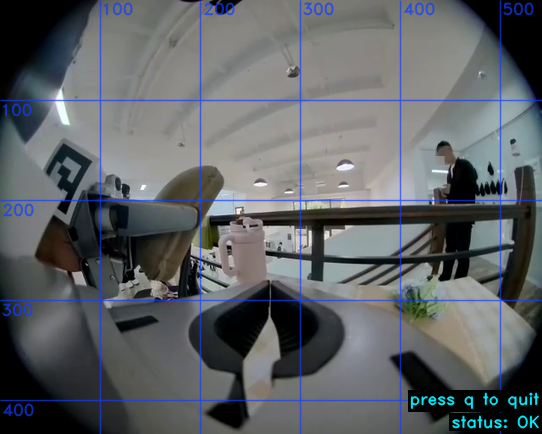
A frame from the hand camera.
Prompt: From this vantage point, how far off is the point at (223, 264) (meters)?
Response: Maybe 0.3 m.

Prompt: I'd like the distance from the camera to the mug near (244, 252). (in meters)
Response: The mug near (244, 252) sits about 0.3 m away.

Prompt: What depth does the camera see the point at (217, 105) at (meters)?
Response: Roughly 2.4 m from the viewpoint.

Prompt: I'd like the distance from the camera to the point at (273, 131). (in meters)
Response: I'd estimate 3.7 m.

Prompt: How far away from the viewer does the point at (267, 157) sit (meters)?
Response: About 5.2 m.

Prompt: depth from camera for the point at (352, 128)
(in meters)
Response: It's 3.1 m away.

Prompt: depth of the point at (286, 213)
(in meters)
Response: Roughly 0.6 m.

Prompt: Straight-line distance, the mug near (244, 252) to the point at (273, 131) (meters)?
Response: ~4.5 m

